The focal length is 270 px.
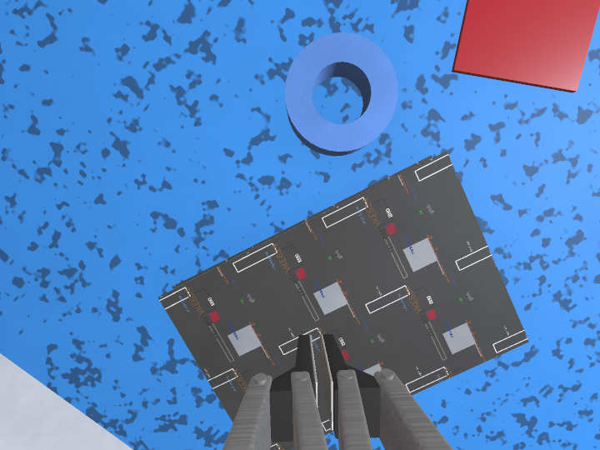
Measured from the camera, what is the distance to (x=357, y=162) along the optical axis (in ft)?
0.55

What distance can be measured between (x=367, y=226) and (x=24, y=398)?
24.99 inches

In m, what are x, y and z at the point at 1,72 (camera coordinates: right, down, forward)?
(-0.178, -0.091, 0.161)

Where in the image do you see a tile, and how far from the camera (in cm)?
(527, 41), 15.7 cm

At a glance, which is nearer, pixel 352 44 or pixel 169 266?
pixel 352 44

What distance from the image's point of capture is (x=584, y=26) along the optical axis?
156 millimetres

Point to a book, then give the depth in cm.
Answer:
(358,287), 15.8 cm

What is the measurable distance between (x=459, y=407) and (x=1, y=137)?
0.35 m

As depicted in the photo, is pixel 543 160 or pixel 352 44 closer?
pixel 352 44

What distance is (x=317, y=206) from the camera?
0.17m

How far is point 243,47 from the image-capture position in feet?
0.52

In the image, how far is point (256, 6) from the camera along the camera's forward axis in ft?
0.52

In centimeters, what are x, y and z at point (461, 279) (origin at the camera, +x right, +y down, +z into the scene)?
(9.4, 3.2, 15.8)

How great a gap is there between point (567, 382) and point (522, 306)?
6.7cm

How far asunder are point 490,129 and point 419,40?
0.226ft

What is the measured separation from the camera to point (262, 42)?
0.523ft

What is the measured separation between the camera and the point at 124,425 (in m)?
0.19

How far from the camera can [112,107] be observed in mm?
164
